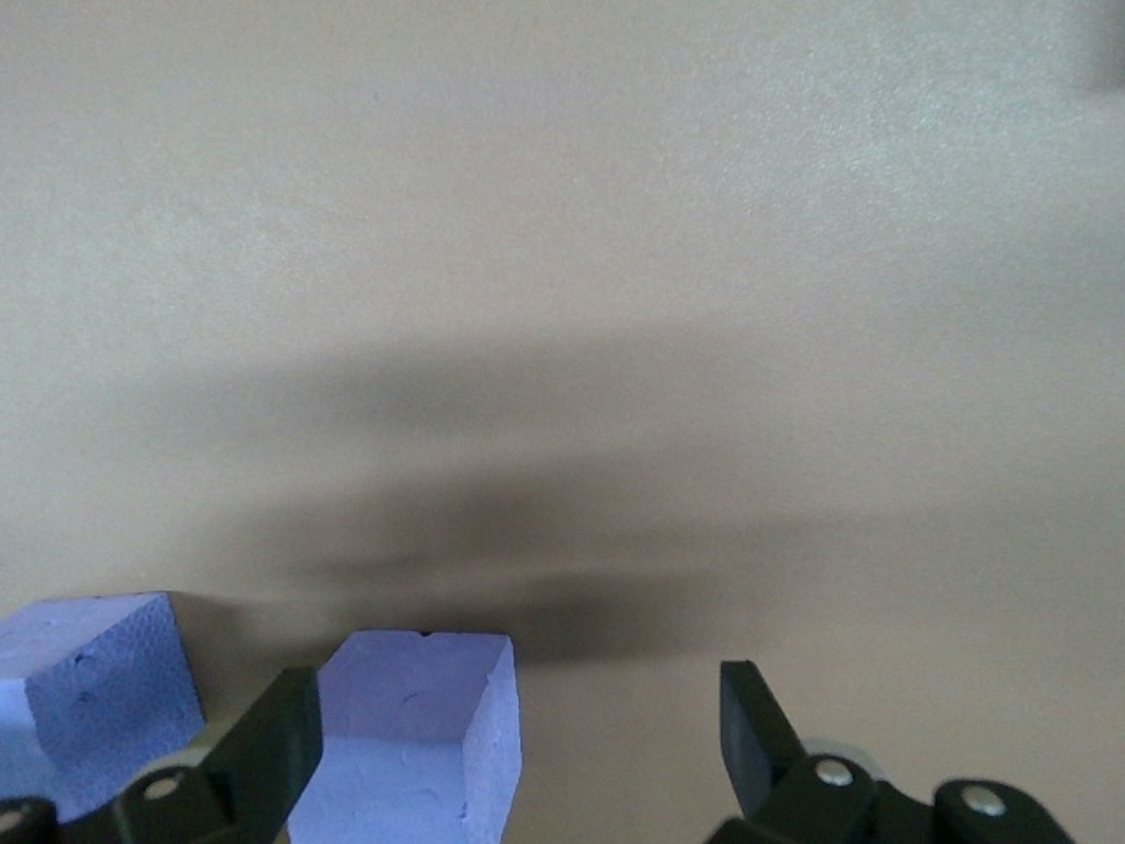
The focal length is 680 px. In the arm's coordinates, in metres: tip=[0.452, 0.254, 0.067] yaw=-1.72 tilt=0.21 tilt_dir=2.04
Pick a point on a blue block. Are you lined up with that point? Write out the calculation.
Blue block: pixel (99, 702)
Where the gripper would land: (568, 550)
Offset right in the image ≈ -0.156 m
Offset up in the image ≈ -0.048 m
Image right, in the arm's axes = (cos(yaw), sin(yaw)) = (cos(-1.72), sin(-1.72)) = (-0.149, -0.989)
Image up, in the arm's axes = (-sin(yaw), cos(yaw)) = (0.989, -0.149)
Move = offset right × image right + offset up × image up = -0.156 × (-0.149, -0.989) + (-0.048) × (0.989, -0.149) = (-0.024, 0.161) m
Goal = tip + move = (0.452, 0.254) + (-0.024, 0.161) = (0.428, 0.415) m
Length of the move = √((-0.024)² + 0.161²) = 0.163 m
Lined up (within 0.02 m)? 0.163 ≥ 0.02, so no
